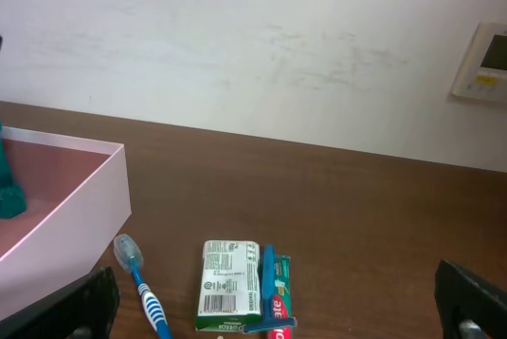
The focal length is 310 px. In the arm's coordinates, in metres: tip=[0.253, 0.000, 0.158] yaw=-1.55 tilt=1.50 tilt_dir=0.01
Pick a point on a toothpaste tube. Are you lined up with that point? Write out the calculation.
Toothpaste tube: at (280, 307)
Where the gripper would land if it went straight down: below the image
Error right in the image ≈ 0.034 m
Error up in the image ≈ 0.102 m
Image right, in the arm's axes = (cos(yaw), sin(yaw)) = (cos(-1.55), sin(-1.55)) = (0.021, -1.000)
Image up, in the arm's axes = (-sin(yaw), cos(yaw)) = (1.000, 0.021)
Move = error right · image right + error up · image up = 0.034 · (0.021, -1.000) + 0.102 · (1.000, 0.021) = (0.103, -0.032) m
New position = tip + move = (0.253, 0.000) + (0.103, -0.032) = (0.356, -0.032) m
Length of the move = √(0.103² + (-0.032)²) = 0.108 m
Lined up (within 0.02 m)? 0.108 ≥ 0.02, so no
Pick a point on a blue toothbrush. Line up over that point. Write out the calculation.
Blue toothbrush: at (127, 251)
Where the gripper would land if it went straight down: below the image
Error right in the image ≈ -0.111 m
Error up in the image ≈ 0.150 m
Image right, in the arm's axes = (cos(yaw), sin(yaw)) = (cos(-1.55), sin(-1.55)) = (0.021, -1.000)
Image up, in the arm's axes = (-sin(yaw), cos(yaw)) = (1.000, 0.021)
Move = error right · image right + error up · image up = -0.111 · (0.021, -1.000) + 0.150 · (1.000, 0.021) = (0.148, 0.114) m
New position = tip + move = (0.253, 0.000) + (0.148, 0.114) = (0.401, 0.114) m
Length of the move = √(0.148² + 0.114²) = 0.187 m
Lined up before moving (within 0.02 m)? 0.187 ≥ 0.02, so no
